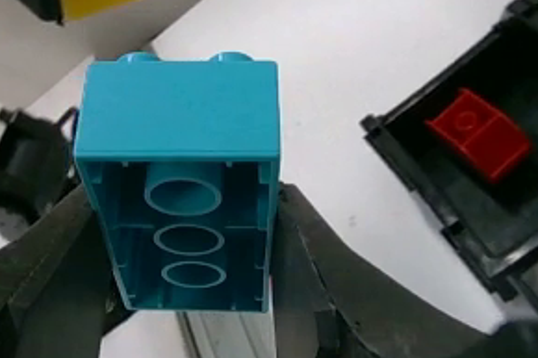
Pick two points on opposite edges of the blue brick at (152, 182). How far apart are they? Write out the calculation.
Real size ≈ 3.2 cm
Edges: (84, 182), (277, 182)
Size in the image = 277 − 84 = 193 px
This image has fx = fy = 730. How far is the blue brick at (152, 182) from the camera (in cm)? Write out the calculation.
Depth = focal length × real size ÷ size in the image = 730 × 3.2 ÷ 193 = 12.1 cm
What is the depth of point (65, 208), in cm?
12.4
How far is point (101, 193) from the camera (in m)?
0.125
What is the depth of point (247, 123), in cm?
11.5
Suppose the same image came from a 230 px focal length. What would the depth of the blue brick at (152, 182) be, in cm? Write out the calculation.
Depth = focal length × real size ÷ size in the image = 230 × 3.2 ÷ 193 = 3.8 cm
